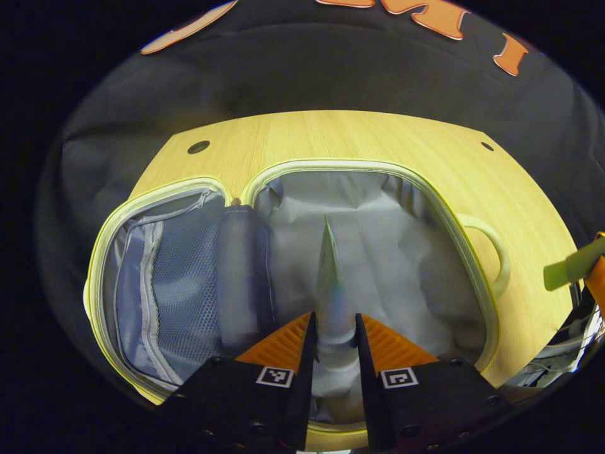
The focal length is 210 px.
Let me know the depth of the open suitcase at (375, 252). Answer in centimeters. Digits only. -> 21.8
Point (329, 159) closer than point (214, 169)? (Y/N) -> Y.
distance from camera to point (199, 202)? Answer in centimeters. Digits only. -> 22.7
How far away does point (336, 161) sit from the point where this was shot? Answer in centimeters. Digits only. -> 22.1
